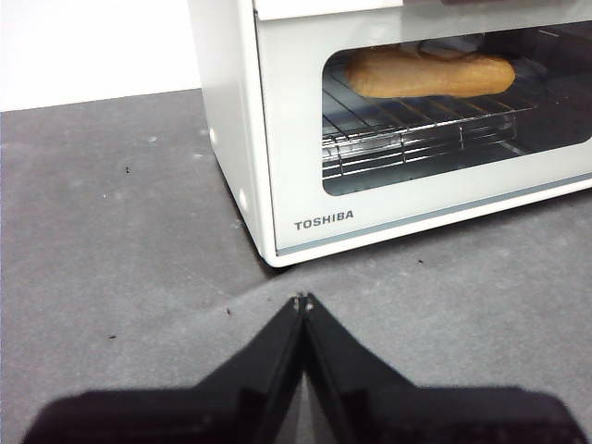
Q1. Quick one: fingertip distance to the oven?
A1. approximately 16.7 cm

